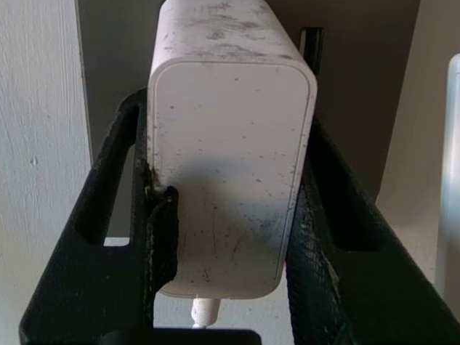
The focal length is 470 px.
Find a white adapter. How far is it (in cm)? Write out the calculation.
Pixel: (233, 78)
Edges: (147, 142), (305, 151)
Span in the image = sqrt((305 - 147)^2 + (151 - 142)^2) = 158 px
Actual span: about 3.1 cm
Depth = focal length * actual span / span in the image = 470 * 3.1 / 158 = 9.2 cm
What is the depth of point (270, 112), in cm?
9.0
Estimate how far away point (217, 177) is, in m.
0.097
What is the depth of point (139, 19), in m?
0.125
